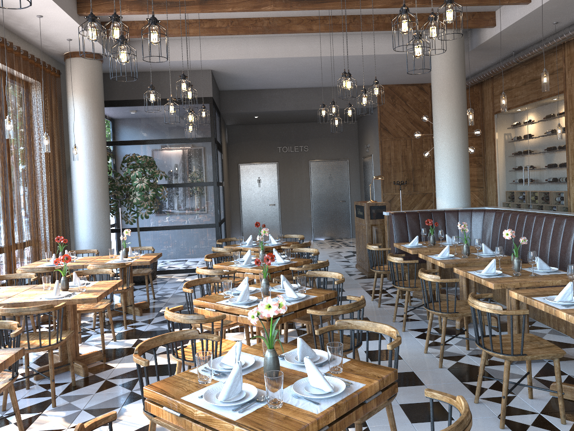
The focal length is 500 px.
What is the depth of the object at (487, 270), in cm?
458.6
